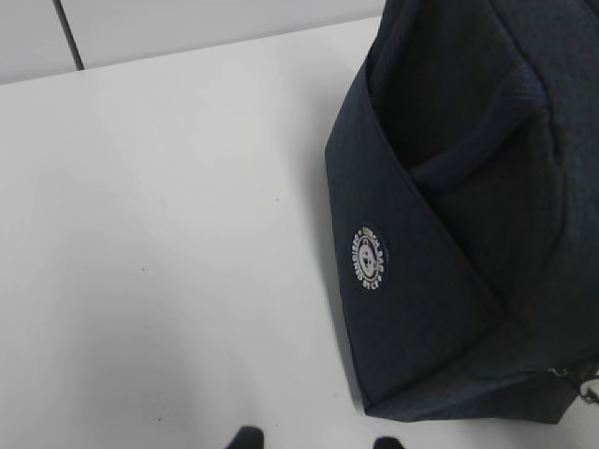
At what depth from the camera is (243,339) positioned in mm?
304

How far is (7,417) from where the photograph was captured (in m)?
0.275

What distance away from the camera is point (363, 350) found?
0.876ft

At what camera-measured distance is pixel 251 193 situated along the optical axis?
0.354 m

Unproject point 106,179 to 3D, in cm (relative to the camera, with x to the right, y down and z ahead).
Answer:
(-14.8, -2.5, 34.8)

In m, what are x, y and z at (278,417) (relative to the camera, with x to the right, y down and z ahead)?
(-0.015, 0.128, 0.287)

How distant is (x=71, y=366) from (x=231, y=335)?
0.099m

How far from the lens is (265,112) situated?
391 millimetres

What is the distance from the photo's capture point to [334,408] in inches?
11.46

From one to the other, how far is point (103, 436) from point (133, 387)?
30mm

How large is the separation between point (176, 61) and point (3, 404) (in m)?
0.289

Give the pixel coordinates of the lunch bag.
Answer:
(468,234)

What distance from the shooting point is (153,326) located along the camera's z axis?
0.303 metres

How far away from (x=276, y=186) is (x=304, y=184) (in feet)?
0.073

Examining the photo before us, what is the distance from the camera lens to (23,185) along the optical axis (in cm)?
34.0
